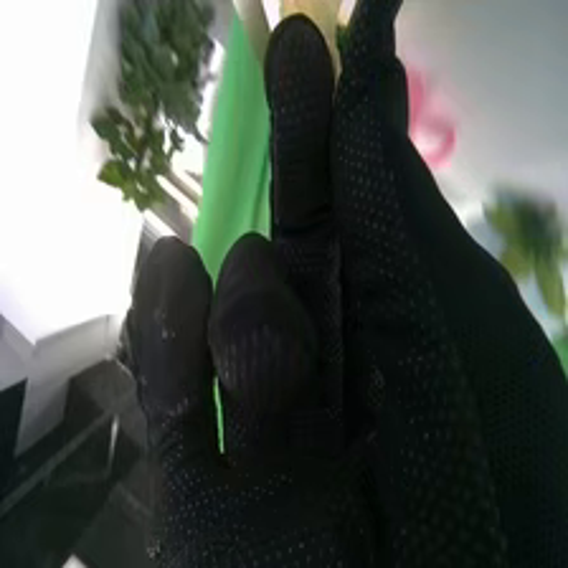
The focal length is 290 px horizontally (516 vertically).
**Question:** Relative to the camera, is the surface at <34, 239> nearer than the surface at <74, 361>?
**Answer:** yes

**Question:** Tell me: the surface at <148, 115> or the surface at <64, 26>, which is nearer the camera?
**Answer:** The surface at <64, 26>, by the look of it.

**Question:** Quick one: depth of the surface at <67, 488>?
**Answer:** Somewhere near 2.30 metres.

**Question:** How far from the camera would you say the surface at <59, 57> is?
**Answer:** Around 2.18 metres.

